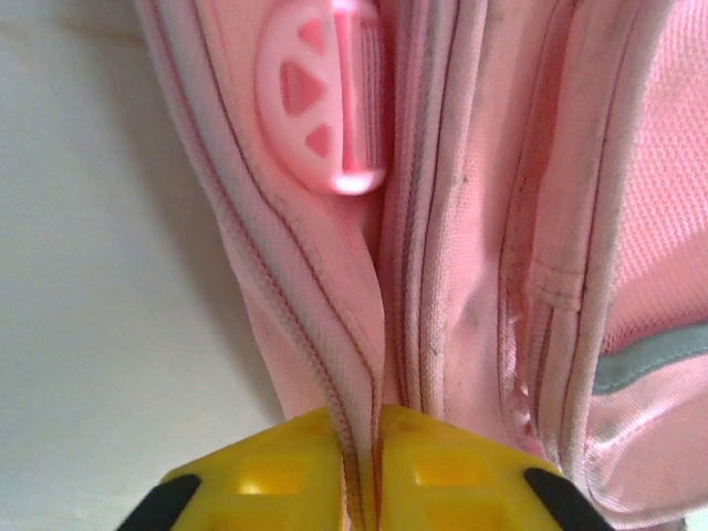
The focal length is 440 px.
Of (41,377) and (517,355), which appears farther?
(517,355)

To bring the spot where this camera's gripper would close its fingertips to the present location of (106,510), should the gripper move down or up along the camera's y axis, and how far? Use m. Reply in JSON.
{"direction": "down", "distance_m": 0.025}

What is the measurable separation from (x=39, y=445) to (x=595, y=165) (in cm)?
13.3

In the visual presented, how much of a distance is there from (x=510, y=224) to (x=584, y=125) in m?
0.03

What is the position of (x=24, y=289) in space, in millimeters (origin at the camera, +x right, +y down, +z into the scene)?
(-66, 5, 86)

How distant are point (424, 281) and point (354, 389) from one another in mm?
30

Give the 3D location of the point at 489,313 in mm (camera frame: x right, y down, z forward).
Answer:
(34, 13, 109)

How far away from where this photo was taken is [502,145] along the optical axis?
0.314 feet

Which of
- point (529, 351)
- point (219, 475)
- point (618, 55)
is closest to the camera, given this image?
point (219, 475)

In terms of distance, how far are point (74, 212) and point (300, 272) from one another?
2.03 inches

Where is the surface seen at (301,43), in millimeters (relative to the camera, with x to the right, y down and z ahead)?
(-9, -37, 74)

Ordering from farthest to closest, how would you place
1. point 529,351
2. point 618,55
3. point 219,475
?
point 529,351 > point 618,55 > point 219,475

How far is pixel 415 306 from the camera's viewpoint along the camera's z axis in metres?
0.10

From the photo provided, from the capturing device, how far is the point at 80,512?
10.0 cm

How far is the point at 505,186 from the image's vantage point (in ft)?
0.33

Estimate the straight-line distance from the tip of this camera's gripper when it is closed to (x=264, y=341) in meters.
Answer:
0.03

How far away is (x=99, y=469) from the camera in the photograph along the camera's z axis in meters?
0.10

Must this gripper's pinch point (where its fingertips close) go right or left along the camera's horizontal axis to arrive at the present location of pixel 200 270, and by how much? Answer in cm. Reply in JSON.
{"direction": "left", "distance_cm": 4.0}

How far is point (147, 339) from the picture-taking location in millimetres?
103

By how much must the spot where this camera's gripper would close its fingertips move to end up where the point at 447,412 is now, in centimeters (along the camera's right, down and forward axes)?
(2.2, 0.3, 1.7)

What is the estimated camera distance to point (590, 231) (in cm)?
9.6

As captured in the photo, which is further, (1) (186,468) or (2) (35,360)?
(2) (35,360)

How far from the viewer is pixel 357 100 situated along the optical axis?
79 mm

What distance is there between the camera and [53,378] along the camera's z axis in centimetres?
9.2

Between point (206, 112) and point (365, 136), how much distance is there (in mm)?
29

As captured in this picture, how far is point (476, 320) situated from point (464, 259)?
18 mm

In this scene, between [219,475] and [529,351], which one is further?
[529,351]
